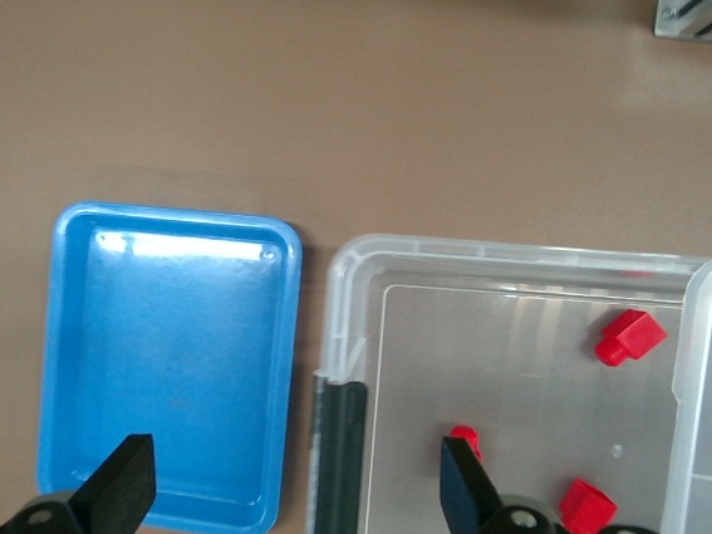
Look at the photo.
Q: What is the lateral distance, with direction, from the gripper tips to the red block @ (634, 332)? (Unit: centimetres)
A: 29.6 cm right.
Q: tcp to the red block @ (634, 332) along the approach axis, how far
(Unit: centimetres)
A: 28.7 cm.
